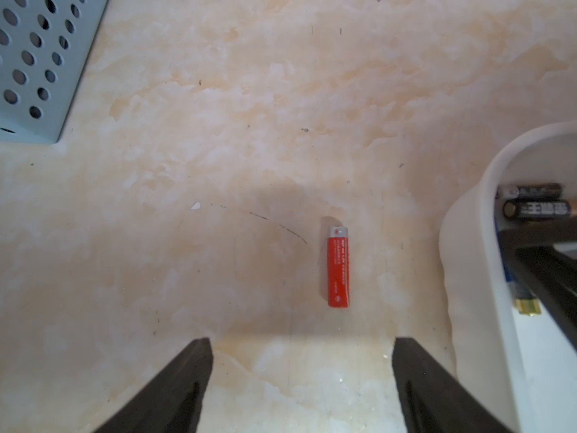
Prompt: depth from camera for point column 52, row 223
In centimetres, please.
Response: 18.9 centimetres.

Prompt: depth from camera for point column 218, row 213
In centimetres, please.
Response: 18.0 centimetres.

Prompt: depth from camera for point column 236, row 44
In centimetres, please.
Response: 21.4 centimetres.

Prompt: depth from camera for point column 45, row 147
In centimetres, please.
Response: 20.4 centimetres.

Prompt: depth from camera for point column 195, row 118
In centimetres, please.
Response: 20.0 centimetres.

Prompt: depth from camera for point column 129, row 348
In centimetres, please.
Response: 16.4 centimetres.

